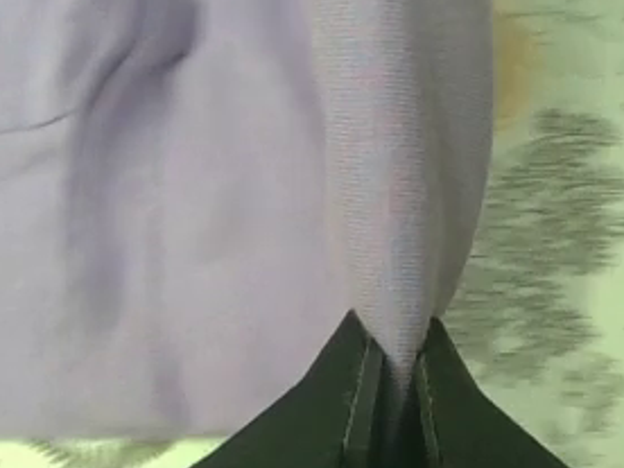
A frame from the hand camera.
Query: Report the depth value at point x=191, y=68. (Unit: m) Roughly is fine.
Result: roughly 0.28 metres
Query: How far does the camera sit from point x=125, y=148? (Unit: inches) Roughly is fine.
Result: roughly 11 inches
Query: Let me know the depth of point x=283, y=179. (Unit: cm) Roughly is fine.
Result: roughly 27 centimetres
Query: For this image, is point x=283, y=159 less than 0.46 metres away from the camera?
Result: yes
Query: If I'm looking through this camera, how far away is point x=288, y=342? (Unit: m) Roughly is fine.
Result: roughly 0.26 metres
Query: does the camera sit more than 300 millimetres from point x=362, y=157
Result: no
